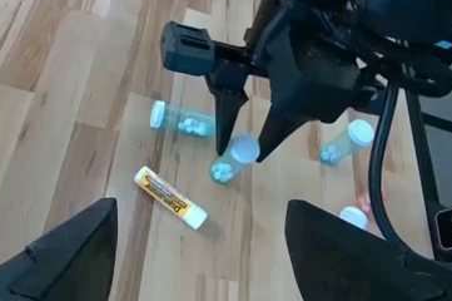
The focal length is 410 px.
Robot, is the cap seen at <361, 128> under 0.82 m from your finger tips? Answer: Yes.
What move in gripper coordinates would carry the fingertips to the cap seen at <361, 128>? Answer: Right 0.177 m; down 0.064 m; forward 0.292 m.
